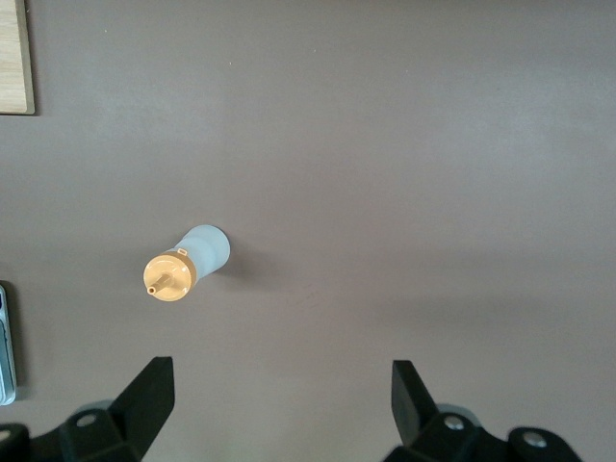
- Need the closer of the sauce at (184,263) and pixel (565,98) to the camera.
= sauce at (184,263)
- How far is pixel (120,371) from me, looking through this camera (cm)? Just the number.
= 59.8
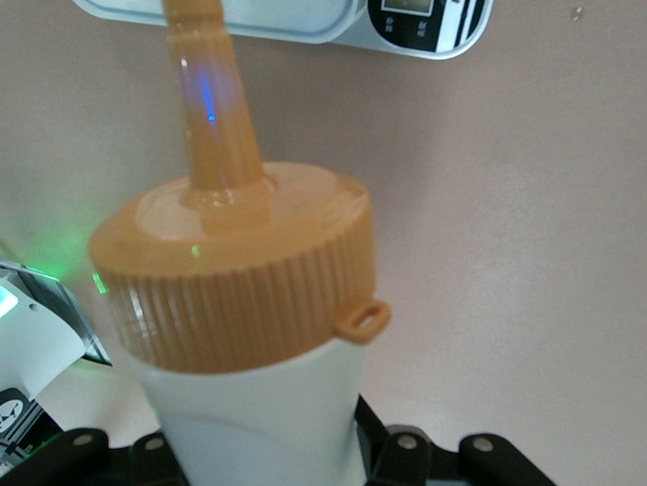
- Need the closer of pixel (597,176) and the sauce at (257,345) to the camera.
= sauce at (257,345)
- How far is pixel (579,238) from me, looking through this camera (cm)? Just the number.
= 25.7
